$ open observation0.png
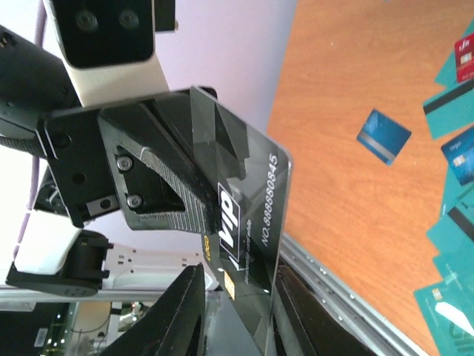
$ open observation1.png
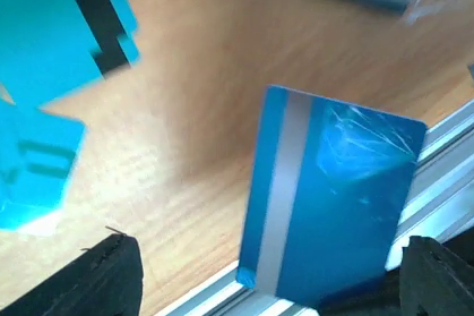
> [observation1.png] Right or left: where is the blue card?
right
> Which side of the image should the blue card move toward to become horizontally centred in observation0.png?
left
